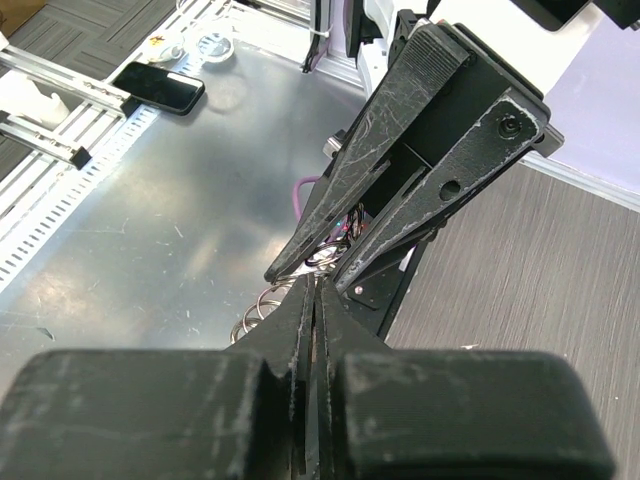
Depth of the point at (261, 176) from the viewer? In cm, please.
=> approx. 59.8 cm
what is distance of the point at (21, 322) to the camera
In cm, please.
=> approx. 49.5 cm
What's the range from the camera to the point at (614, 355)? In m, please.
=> approx. 0.502 m
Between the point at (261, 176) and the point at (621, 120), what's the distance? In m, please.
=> approx. 0.543 m
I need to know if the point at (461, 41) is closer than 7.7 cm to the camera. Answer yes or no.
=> no
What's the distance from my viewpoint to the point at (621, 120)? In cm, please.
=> approx. 57.5 cm
